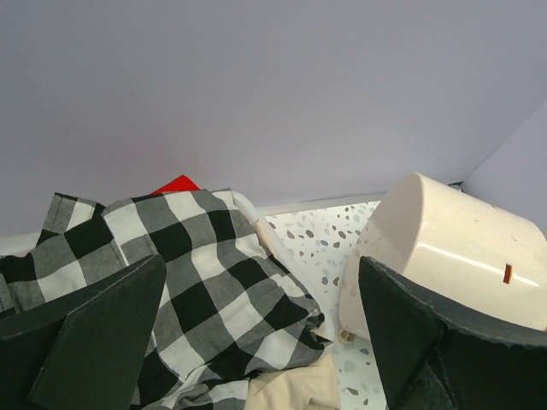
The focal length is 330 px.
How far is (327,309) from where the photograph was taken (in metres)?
0.544

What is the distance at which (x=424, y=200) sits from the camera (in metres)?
0.391

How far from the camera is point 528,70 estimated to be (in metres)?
0.641

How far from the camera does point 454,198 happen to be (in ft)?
1.347

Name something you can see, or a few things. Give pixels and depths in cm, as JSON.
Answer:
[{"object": "cabinet", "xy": [453, 248], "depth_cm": 36.1}]

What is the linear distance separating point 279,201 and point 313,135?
0.560 ft

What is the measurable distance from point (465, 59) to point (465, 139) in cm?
26.6

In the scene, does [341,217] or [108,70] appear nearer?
[108,70]

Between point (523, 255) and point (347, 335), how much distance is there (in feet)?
0.863

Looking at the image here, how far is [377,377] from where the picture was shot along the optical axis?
0.495 meters

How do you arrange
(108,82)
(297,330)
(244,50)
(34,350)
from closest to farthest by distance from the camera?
(34,350) < (297,330) < (108,82) < (244,50)

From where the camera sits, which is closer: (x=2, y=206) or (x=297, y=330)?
(x=297, y=330)

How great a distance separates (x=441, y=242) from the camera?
362mm

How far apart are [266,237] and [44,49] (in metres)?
0.319

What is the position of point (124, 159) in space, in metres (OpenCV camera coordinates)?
(-0.214, -0.067, 0.459)

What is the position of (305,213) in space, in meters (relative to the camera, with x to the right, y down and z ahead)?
(0.053, 0.012, 0.667)

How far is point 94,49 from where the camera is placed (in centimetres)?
33.4

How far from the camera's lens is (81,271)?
1.053 feet
